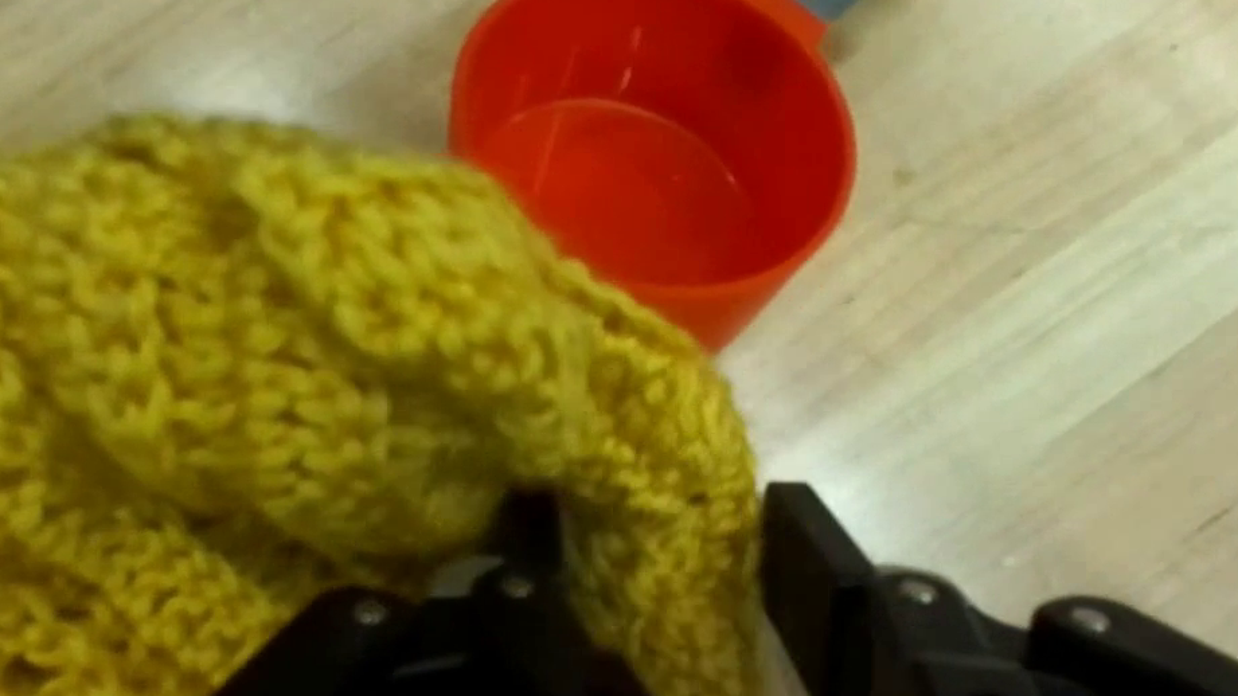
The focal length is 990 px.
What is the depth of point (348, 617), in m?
0.117
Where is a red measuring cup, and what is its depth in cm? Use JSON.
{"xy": [648, 109], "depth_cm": 18.8}
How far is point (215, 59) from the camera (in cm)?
19.3
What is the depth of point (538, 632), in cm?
11.4
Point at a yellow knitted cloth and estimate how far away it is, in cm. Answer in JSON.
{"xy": [27, 445], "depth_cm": 13.6}
